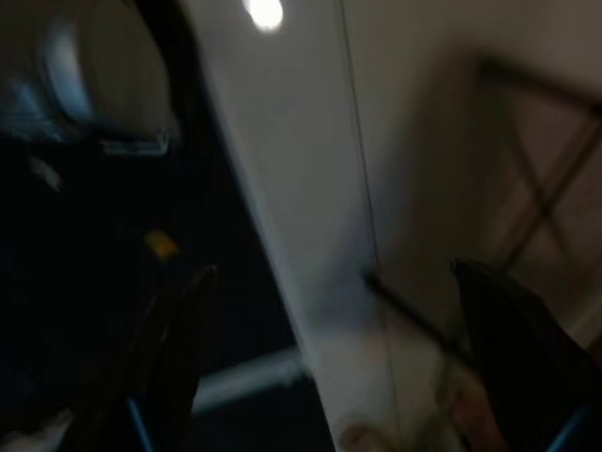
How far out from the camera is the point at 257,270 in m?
0.691

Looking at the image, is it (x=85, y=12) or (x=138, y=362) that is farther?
(x=85, y=12)

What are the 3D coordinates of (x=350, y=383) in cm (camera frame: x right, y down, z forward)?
(10.4, 33.2, 86.3)

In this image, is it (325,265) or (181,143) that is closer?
(181,143)

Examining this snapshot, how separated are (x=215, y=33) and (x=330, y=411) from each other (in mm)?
770

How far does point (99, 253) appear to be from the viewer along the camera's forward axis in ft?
2.023

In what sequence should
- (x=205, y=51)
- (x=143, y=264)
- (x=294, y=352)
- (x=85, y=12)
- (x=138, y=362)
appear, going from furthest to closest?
(x=294, y=352)
(x=143, y=264)
(x=205, y=51)
(x=85, y=12)
(x=138, y=362)

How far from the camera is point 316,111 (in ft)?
1.915

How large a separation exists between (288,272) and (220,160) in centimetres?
23.2

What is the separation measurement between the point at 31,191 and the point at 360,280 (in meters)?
0.537

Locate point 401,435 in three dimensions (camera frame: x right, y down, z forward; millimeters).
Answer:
(236, 493, 963)

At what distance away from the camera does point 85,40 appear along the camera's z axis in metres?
0.250

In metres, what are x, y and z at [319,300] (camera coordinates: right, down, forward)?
(0.033, 0.136, 0.749)

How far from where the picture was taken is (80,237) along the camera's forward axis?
23.61 inches

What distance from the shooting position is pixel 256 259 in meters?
0.680

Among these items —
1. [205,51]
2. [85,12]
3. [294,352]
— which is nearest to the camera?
[85,12]

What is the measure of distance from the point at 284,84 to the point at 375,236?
0.302 m

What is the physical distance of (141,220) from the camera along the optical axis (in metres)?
0.604

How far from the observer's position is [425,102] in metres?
0.608

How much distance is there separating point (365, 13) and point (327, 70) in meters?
0.088

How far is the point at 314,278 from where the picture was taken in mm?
724

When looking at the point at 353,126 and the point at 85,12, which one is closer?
the point at 85,12

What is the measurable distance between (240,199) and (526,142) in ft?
1.580
